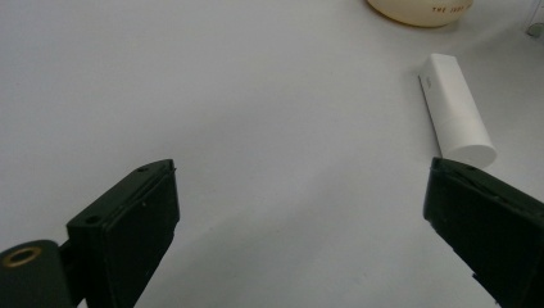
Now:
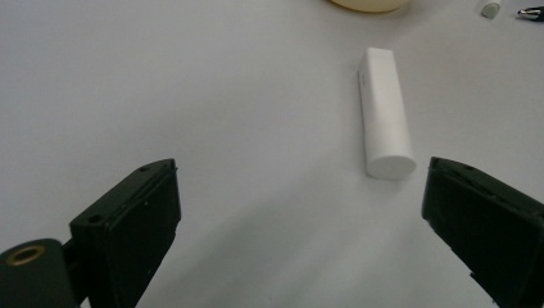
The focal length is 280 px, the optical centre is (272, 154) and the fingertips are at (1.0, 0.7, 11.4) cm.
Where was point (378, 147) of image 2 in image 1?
[456, 138]
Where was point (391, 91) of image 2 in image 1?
[461, 90]
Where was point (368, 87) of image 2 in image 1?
[436, 87]
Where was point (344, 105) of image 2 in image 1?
[409, 105]
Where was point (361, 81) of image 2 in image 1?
[424, 84]
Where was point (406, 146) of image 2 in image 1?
[484, 137]
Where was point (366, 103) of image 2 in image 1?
[433, 102]
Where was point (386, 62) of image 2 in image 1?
[451, 65]
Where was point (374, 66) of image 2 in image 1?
[439, 68]
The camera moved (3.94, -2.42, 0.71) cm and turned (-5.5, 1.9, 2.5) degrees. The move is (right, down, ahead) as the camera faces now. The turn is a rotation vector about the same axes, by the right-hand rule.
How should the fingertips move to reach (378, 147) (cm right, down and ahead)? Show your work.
In image 1: (456, 138)
Lens distortion: small
Without the rotation = (456, 138) rotated by (5.5, -1.9, -2.5) degrees = (444, 104)
Parallax in x = 444 - 378 = 66 px
Pixels from centre = 444 - 272 = 172 px
Depth = (focal length * move right - pixels from centre * move ahead) / parallax = (280 * 3.94 - 172 * 0.71) / 66 = (1103.2 - 122.12) / 66 = 981.08 / 66 = 14.9 cm
Right of the camera = (x - centre x) * depth / focal length = (378 - 272) * 14.9 / 280 = 5.6 cm
Down from the camera = (y - centre y) * depth / focal length = (147 - 154) * 14.9 / 280 = -0.4 cm
From the fingertips = (right, down, depth) - fingertips = (5.6, -0.4, 14.9) - (1.0, 0.7, 11.4) = (4.6, -1.1, 3.5) cm
Between the fingers? no
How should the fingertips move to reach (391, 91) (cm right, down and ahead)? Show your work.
In image 1: (461, 90)
Lens distortion: small
Without the rotation = (461, 90) rotated by (5.5, -1.9, -2.5) degrees = (449, 55)
Parallax in x = 449 - 391 = 58 px
Pixels from centre = 449 - 272 = 177 px
Depth = (focal length * move right - pixels from centre * move ahead) / parallax = (280 * 3.94 - 177 * 0.71) / 58 = (1103.2 - 125.67) / 58 = 977.53 / 58 = 16.9 cm
Right of the camera = (x - centre x) * depth / focal length = (391 - 272) * 16.9 / 280 = 7.2 cm
Down from the camera = (y - centre y) * depth / focal length = (91 - 154) * 16.9 / 280 = -3.8 cm
From the fingertips = (right, down, depth) - fingertips = (7.2, -3.8, 16.9) - (1.0, 0.7, 11.4) = (6.2, -4.5, 5.5) cm
Between the fingers? no
